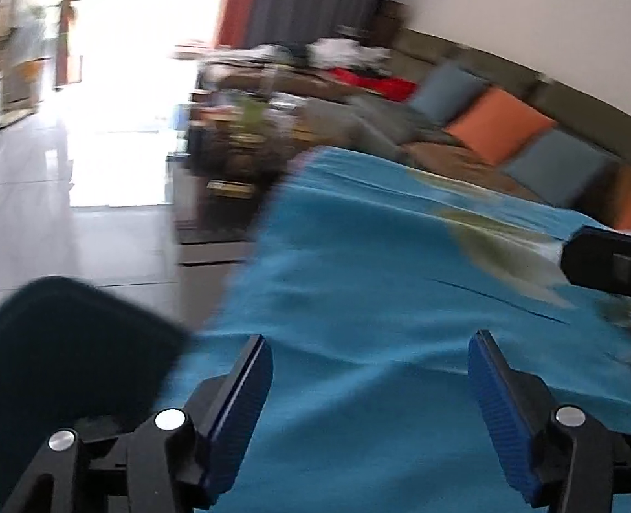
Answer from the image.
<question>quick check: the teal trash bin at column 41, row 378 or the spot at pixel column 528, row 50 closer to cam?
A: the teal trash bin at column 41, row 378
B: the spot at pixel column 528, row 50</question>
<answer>A</answer>
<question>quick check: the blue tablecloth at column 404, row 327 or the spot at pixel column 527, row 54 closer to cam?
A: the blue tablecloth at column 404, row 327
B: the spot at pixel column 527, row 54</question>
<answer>A</answer>
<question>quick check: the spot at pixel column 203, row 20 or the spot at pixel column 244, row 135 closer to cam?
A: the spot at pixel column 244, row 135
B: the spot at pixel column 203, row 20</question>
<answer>A</answer>
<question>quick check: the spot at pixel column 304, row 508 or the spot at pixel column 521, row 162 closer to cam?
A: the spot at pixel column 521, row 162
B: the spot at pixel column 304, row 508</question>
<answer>B</answer>
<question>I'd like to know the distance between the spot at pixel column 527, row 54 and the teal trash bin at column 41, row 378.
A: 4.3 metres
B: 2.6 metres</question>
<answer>B</answer>
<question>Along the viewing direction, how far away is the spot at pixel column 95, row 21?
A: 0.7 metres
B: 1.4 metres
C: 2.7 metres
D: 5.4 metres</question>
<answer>C</answer>
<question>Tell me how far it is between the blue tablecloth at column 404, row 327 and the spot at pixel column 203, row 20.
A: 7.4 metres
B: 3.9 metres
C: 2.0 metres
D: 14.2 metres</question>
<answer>B</answer>
